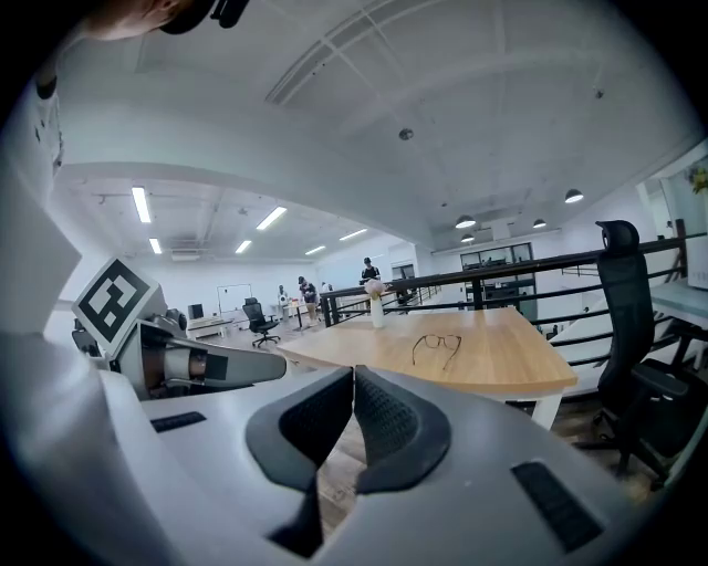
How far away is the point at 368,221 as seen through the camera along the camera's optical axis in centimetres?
297.2

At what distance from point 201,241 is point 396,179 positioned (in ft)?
19.97

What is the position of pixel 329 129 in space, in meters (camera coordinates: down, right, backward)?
(-2.379, -0.403, -2.007)

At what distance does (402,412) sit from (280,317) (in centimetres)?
607.3

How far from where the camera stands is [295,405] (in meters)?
0.06

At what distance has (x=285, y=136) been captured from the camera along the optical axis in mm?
1664

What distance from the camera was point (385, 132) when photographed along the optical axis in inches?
85.65

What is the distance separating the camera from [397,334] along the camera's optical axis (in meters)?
0.81

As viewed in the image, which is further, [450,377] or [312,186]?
[312,186]

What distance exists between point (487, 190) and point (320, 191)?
185.55 inches

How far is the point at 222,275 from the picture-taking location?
4843 mm

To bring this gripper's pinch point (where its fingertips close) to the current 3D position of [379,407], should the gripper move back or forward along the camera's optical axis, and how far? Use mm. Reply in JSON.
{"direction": "back", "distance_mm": 30}

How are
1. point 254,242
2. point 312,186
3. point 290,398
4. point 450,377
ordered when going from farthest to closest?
point 254,242 → point 312,186 → point 450,377 → point 290,398

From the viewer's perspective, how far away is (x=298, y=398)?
0.06 m

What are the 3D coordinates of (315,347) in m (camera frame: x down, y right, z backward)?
(0.314, -0.195, -0.783)

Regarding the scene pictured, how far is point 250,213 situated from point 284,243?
75.12 inches

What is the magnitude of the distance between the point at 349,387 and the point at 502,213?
6978mm

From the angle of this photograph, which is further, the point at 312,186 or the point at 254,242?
the point at 254,242

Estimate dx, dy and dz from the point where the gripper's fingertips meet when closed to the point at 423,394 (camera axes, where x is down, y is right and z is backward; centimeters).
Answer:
(0.0, 4.0, 3.8)

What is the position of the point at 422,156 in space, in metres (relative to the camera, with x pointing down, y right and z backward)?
(-2.569, 1.337, -2.733)

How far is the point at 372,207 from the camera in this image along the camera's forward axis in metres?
2.94

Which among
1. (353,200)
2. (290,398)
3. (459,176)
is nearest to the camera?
(290,398)

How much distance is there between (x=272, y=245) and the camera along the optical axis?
555.2cm

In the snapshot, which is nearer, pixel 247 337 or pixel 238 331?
pixel 247 337

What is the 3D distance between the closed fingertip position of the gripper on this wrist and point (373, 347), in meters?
0.62

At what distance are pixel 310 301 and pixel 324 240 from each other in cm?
242.7

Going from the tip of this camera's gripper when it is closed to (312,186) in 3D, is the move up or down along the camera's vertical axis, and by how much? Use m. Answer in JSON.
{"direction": "up", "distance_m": 1.358}
